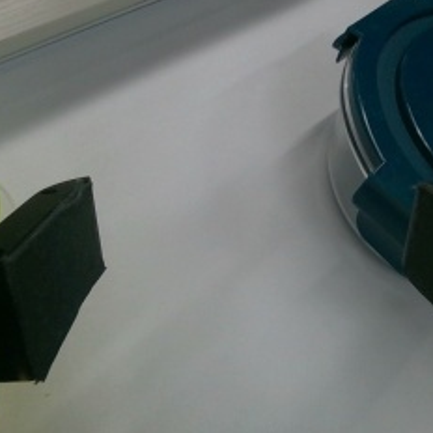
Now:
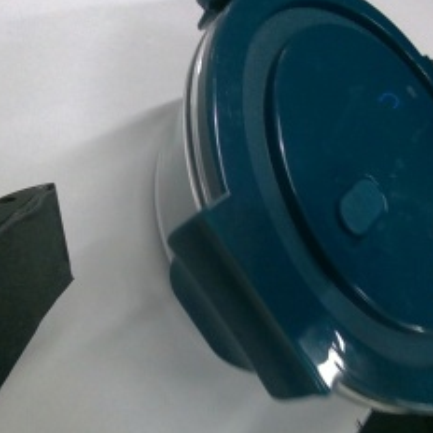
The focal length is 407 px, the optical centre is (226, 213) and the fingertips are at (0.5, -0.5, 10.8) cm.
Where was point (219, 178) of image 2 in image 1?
[376, 154]
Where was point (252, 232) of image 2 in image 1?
[406, 181]
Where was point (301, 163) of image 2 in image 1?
out of view
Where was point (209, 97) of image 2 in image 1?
[358, 107]
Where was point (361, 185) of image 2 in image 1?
out of view
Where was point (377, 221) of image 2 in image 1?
out of view
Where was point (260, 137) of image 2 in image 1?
[398, 123]
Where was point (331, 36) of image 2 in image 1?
out of view
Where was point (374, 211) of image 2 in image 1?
out of view
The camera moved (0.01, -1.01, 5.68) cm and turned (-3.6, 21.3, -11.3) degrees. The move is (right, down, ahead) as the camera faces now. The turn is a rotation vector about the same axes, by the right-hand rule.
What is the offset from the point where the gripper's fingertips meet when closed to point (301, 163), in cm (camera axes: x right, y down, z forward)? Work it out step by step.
Match in image 1: out of view, so can't triangulate
Depth ≈ 11.7 cm
Right of the camera = (x - centre x) · depth / focal length = (301 - 226) · 11.7 / 407 = 2.2 cm
Down from the camera = (y - centre y) · depth / focal length = (163 - 213) · 11.7 / 407 = -1.4 cm
From the fingertips = (right, down, depth) - fingertips = (2.2, -1.4, 11.7) - (0.5, -0.5, 10.8) = (1.7, -0.9, 0.9) cm
Would the fingertips close on that exact spot? maybe
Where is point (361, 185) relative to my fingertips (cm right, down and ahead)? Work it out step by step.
Match in image 1: out of view, so can't triangulate
Depth ≈ 12.8 cm
Right of the camera = (x - centre x) · depth / focal length = (361 - 226) · 12.8 / 407 = 4.2 cm
Down from the camera = (y - centre y) · depth / focal length = (185 - 213) · 12.8 / 407 = -0.9 cm
From the fingertips = (right, down, depth) - fingertips = (4.2, -0.9, 12.8) - (0.5, -0.5, 10.8) = (3.7, -0.4, 2.0) cm
Would the fingertips close on that exact spot? no
